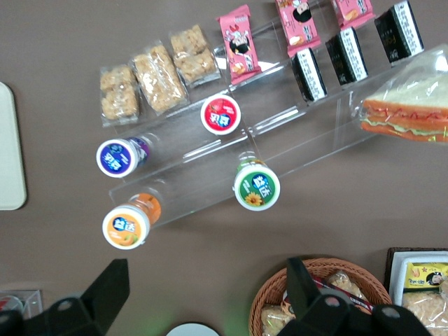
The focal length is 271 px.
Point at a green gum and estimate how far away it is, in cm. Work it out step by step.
Pixel: (257, 186)
Endpoints: (239, 169), (273, 204)
Size in the image = sqrt((273 - 239)**2 + (204 - 169)**2) = 49 px
True size ~ 5.9 cm
Distance from the camera = focal length * true size / size in the image = 271 * 5.9 / 49 = 32.6 cm
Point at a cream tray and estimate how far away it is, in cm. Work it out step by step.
Pixel: (8, 147)
Endpoints: (13, 94), (13, 210)
Size in the image = 210 - 94 = 116 px
True size ~ 24.2 cm
Distance from the camera = focal length * true size / size in the image = 271 * 24.2 / 116 = 56.5 cm
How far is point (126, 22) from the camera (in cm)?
51.1
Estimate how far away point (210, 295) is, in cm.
59.9
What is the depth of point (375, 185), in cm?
55.5
